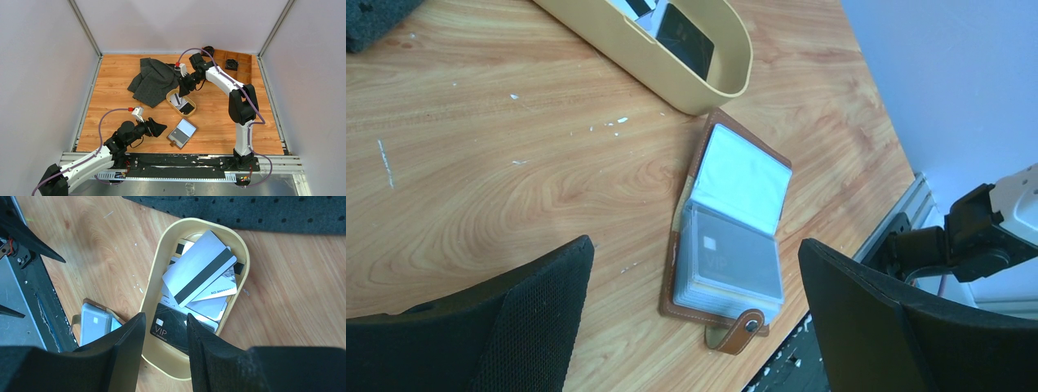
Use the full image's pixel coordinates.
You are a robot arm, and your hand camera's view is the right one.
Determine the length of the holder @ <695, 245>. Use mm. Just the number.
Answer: 163
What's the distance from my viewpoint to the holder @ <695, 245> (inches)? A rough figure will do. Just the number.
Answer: 9
